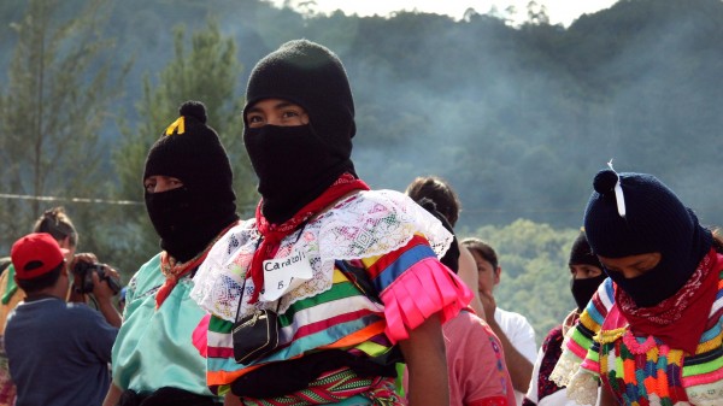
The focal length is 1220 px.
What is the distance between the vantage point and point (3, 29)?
30.4m

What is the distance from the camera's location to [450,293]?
3.18m

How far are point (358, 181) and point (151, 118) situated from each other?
67.7 ft

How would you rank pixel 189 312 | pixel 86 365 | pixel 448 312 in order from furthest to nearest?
pixel 86 365 → pixel 189 312 → pixel 448 312

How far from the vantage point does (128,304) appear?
16.5ft

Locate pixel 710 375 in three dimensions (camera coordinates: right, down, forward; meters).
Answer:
(1.07, 0.53, 3.74)

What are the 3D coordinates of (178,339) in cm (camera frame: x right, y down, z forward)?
(-68, 50, 452)

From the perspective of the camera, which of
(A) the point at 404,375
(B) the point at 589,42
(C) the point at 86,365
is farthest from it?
(B) the point at 589,42

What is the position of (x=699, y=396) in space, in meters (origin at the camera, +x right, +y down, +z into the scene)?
(1.04, 0.59, 3.75)

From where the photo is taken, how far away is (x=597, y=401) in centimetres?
421

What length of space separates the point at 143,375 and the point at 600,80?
19.1 m

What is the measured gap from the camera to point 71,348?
6406 millimetres

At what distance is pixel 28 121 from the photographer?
2366 centimetres

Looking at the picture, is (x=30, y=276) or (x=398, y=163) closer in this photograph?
(x=30, y=276)

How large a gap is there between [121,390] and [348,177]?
5.93ft

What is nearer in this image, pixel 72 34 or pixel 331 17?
pixel 72 34

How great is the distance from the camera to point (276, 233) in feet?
11.4

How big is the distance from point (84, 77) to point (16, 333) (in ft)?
64.2

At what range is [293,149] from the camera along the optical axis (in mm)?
3424

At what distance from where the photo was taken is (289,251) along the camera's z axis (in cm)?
339

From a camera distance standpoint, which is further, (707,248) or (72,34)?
(72,34)

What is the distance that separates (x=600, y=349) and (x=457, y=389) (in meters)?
0.63

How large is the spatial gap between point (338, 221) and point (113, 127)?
31.5m
